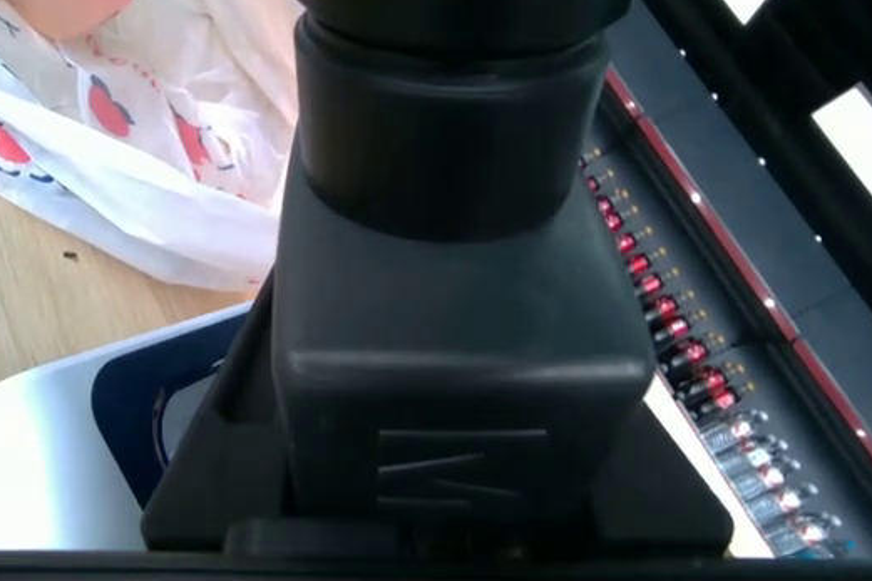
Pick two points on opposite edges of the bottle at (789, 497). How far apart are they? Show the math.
Actual size ~ 20.1 cm
Edges: (752, 516), (815, 486)
Apparent size = sqrt((815 - 752)**2 + (516 - 486)**2) = 70 px
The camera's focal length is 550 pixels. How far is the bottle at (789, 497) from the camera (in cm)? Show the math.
Distance from the camera = focal length * actual size / apparent size = 550 * 20.1 / 70 = 157.9 cm
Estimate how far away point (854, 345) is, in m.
1.661
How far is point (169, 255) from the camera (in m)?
0.234
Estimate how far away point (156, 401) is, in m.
0.118
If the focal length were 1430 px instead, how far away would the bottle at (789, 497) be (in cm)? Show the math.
Distance from the camera = focal length * actual size / apparent size = 1430 * 20.1 / 70 = 410.6 cm
